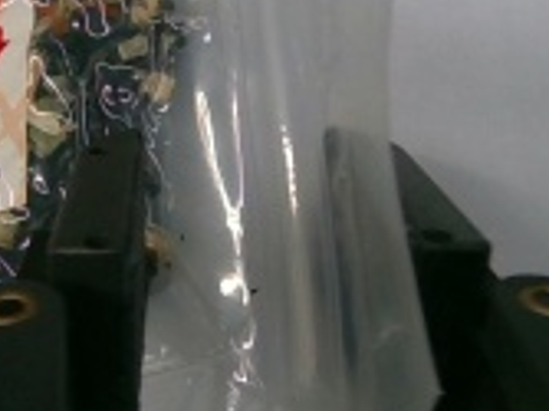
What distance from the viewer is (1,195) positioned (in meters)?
0.117

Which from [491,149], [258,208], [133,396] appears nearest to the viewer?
[133,396]

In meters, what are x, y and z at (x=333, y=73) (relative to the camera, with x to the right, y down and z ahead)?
(0.008, -0.018, 0.098)

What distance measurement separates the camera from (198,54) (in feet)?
0.346

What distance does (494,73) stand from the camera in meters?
0.123

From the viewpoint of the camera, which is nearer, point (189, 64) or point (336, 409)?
point (336, 409)

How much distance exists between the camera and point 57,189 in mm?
112

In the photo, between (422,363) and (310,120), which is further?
(310,120)

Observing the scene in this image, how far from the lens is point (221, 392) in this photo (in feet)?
0.278

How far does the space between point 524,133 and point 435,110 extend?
14mm

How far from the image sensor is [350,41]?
0.101m

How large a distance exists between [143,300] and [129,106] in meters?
0.044

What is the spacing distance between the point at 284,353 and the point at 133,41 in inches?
2.49

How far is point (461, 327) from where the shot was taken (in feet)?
0.237

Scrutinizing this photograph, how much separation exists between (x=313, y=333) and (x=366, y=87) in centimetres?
4.0

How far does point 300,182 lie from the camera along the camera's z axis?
0.090 m

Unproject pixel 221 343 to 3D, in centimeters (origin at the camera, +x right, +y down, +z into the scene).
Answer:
(-0.6, 1.6, 8.5)

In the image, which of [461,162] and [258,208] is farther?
[461,162]

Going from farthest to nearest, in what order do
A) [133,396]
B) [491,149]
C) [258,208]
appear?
[491,149]
[258,208]
[133,396]

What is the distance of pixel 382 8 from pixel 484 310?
74 millimetres

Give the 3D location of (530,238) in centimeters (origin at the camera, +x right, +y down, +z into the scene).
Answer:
(3.7, 0.4, 11.2)

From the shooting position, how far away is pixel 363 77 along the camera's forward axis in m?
0.107

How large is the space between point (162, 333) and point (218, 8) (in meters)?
0.051
